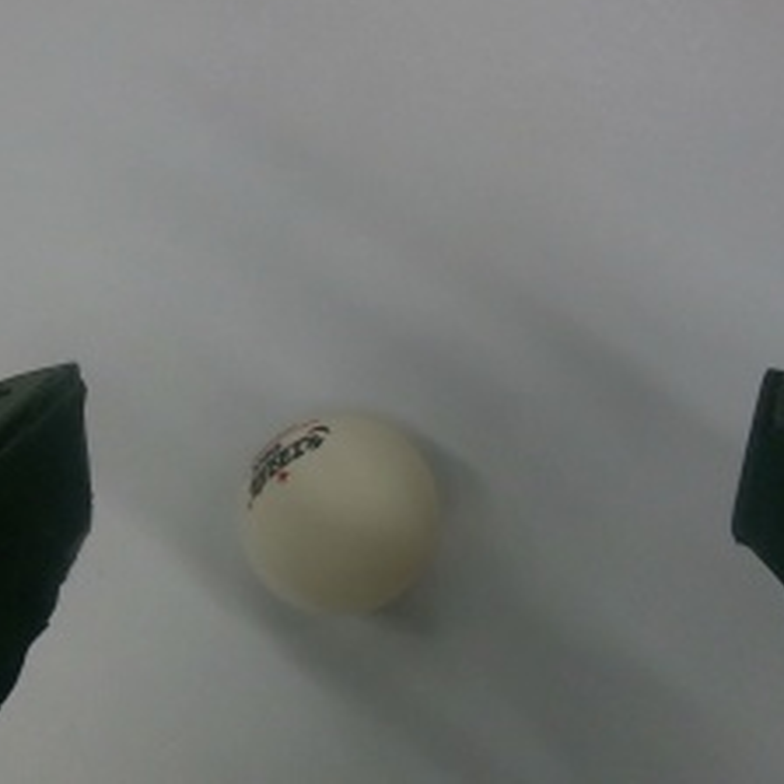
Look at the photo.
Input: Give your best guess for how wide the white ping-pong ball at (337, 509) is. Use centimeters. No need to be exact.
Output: 4
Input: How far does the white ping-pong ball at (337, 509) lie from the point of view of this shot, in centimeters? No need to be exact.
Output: 14
